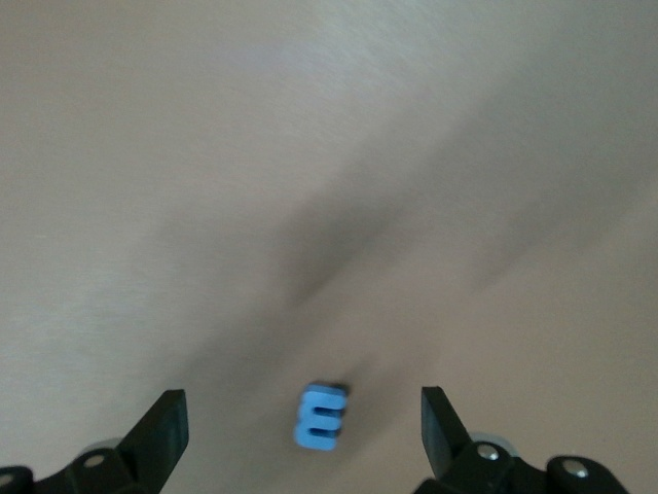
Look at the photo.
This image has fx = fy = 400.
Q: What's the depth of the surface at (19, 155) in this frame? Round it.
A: roughly 19 centimetres
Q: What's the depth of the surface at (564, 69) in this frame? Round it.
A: roughly 20 centimetres
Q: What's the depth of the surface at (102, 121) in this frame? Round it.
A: roughly 19 centimetres
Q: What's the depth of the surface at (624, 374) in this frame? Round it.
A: roughly 23 centimetres
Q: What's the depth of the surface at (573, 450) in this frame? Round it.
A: roughly 24 centimetres
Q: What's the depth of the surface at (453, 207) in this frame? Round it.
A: roughly 21 centimetres
